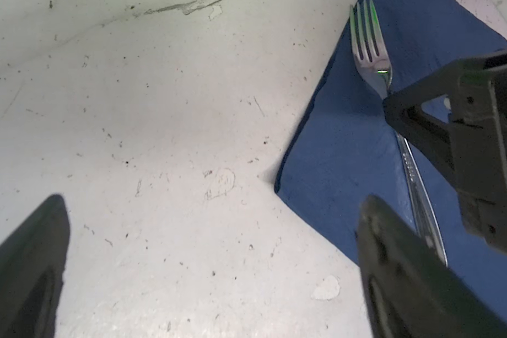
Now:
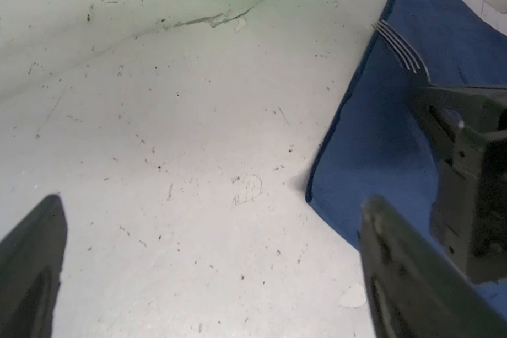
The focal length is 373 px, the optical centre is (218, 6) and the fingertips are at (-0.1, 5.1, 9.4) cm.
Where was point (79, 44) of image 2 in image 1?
[40, 33]
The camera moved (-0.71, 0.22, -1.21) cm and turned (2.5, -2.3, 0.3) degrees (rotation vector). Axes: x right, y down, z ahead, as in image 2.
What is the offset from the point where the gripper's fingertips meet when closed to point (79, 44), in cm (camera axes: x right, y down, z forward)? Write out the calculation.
In image 1: (40, 33)
Lens distortion: small
Corrected for the turn = (40, 33) rotated by (-2.5, 2.3, -0.3) degrees = (58, 50)
Shift in x = 58 - 79 = -21 px
Pixels from centre = 58 - 218 = -160 px
Depth = (focal length · move right - pixels from centre · move ahead) / shift = (373 · (-0.71) - (-160) · (-1.21)) / (-21) = (-264.83 - 193.6) / (-21) = -458.43 / (-21) = 21.8 cm
Right of the camera = (x - centre x) · depth / focal length = (79 - 218) · 21.8 / 373 = -8.1 cm
Down from the camera = (y - centre y) · depth / focal length = (44 - 6) · 21.8 / 373 = 2.2 cm
Offset = (right, down, depth) - fingertips = (-8.1, 2.2, 21.8) - (-0.1, 5.1, 9.4) = (-8.0, -2.9, 12.4) cm
Between the fingers? no
